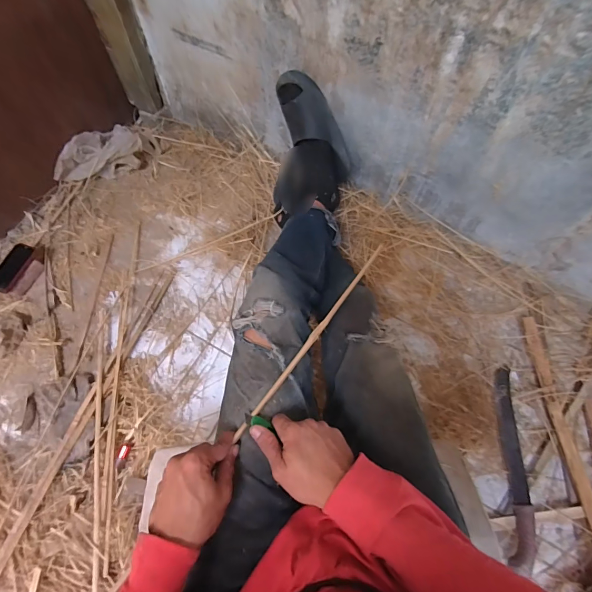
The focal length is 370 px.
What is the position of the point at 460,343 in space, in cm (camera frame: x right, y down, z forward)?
(41.1, 11.9, 91.5)

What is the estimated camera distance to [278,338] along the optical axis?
0.56 meters

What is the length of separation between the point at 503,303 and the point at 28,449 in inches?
46.91

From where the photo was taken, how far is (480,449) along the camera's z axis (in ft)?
2.66

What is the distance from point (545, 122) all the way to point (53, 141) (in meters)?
1.22

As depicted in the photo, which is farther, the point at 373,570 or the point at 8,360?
the point at 8,360

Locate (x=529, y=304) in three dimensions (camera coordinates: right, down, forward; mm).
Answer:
(595, 21, 931)

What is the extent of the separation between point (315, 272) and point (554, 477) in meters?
0.68

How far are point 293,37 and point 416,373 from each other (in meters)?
0.82

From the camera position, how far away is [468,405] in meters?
0.83

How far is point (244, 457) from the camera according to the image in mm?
479

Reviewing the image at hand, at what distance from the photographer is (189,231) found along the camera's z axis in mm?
1062

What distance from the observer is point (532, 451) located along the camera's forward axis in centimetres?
79.9

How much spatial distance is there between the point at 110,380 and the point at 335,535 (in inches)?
25.25

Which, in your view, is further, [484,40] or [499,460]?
[499,460]

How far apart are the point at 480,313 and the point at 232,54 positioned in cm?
92.0

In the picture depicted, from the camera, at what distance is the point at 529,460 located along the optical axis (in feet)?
2.58

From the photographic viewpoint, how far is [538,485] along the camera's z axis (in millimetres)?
776

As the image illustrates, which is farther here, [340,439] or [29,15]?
[29,15]

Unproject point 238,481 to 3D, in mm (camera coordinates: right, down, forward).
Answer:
(-73, 235, 465)

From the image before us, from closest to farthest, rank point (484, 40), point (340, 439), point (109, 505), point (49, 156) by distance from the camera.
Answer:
point (340, 439) → point (484, 40) → point (109, 505) → point (49, 156)

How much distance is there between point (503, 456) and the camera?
79.6 cm

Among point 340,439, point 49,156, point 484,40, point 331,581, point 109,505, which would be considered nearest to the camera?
point 331,581
